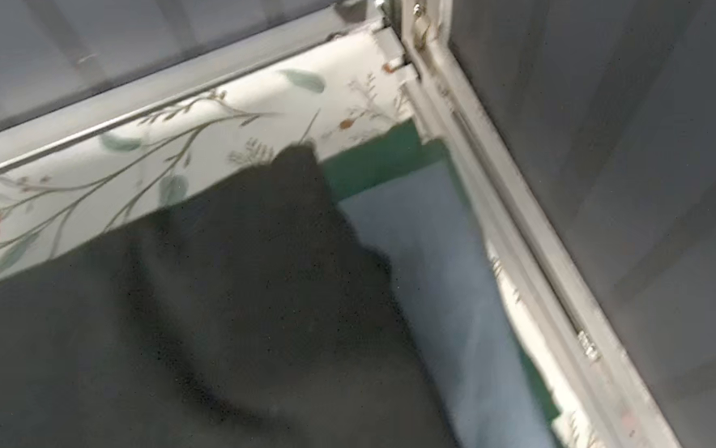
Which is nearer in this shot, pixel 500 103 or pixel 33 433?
pixel 33 433

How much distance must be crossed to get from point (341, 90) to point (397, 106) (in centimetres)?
3.4

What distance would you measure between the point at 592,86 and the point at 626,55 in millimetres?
31

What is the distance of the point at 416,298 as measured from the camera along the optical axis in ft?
0.71

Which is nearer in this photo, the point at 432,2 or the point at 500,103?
the point at 500,103

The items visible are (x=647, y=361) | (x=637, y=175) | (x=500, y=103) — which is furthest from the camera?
(x=500, y=103)

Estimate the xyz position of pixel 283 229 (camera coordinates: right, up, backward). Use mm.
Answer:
(-24, -3, -198)

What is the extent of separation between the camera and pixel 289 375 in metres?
0.19

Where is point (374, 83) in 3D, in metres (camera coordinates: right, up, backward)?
(0.012, 0.075, -0.339)

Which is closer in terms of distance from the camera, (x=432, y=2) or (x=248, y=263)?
(x=248, y=263)

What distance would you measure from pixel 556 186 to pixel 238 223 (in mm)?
198

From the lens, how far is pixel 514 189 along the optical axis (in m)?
0.35

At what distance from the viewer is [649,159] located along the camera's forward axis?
22.8 centimetres

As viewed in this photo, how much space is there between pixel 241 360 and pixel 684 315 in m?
0.20

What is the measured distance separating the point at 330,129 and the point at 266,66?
0.06 meters

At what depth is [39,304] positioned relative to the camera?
0.19 meters

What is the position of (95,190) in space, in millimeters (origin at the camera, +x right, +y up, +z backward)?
(-137, 13, -323)

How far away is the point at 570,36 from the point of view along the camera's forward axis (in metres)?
0.26

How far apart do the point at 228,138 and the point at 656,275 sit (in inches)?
9.43

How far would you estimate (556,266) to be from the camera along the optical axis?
32.8 cm

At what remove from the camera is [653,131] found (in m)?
0.22

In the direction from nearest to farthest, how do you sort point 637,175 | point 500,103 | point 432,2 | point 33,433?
point 33,433, point 637,175, point 500,103, point 432,2

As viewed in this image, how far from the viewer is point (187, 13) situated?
35.6 centimetres
